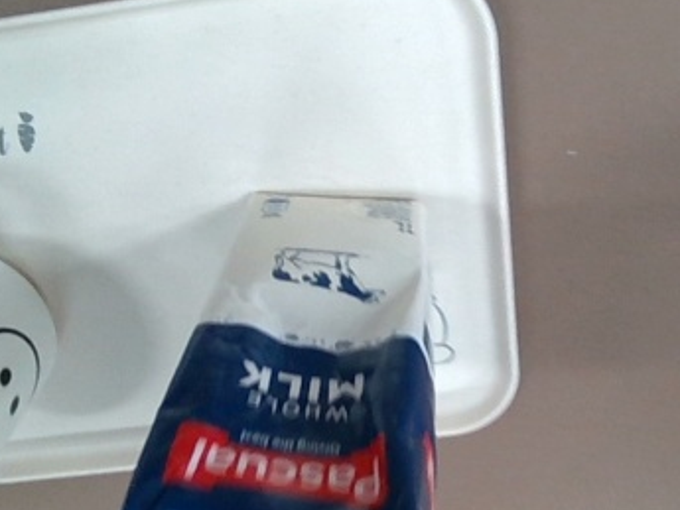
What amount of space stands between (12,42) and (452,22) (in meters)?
0.171

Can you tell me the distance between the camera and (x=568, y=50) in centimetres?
30.4

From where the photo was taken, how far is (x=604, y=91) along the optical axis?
12.23 inches

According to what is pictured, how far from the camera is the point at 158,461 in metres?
0.181

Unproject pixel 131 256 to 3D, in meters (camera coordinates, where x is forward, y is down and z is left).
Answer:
(0.354, 0.002, 0.094)

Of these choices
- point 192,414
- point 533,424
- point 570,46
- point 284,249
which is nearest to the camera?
point 192,414

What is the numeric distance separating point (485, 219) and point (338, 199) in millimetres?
64

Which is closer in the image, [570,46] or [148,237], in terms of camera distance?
[570,46]

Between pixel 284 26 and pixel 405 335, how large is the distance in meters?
0.139

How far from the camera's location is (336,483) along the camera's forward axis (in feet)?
0.568

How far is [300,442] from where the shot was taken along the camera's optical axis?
18.6cm

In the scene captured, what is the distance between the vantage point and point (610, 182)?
0.326m

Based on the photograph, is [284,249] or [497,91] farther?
[497,91]

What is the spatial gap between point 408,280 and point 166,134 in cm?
12.7

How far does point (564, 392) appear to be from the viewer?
14.81 inches

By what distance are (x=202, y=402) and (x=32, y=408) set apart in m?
0.235

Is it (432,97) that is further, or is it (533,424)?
(533,424)

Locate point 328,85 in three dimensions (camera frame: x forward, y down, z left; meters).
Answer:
(0.313, -0.066, 0.004)

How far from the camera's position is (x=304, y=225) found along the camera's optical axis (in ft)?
0.992

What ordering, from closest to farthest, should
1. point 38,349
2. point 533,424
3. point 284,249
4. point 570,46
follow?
point 284,249, point 570,46, point 38,349, point 533,424

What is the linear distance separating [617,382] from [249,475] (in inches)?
10.00

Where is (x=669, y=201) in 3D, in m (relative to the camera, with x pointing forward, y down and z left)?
(0.328, -0.023, -0.144)

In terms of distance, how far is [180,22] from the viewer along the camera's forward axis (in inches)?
12.12
